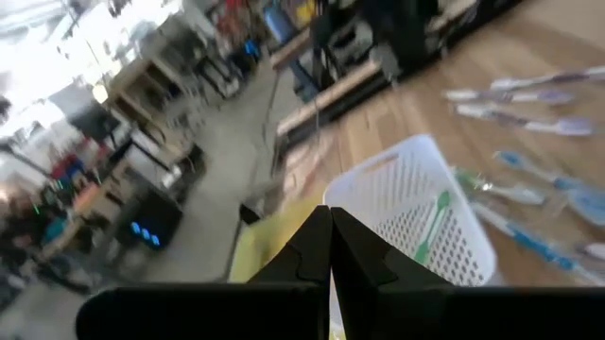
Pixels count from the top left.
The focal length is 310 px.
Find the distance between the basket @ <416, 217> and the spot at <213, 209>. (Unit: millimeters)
3246 mm
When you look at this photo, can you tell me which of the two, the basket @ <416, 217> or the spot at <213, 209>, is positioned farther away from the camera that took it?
the spot at <213, 209>
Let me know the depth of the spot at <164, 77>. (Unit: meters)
5.400 m
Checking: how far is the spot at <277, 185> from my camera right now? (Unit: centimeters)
68.2 cm
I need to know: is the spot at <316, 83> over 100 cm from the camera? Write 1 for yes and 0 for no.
1
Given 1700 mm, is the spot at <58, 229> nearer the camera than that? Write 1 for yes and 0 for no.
0
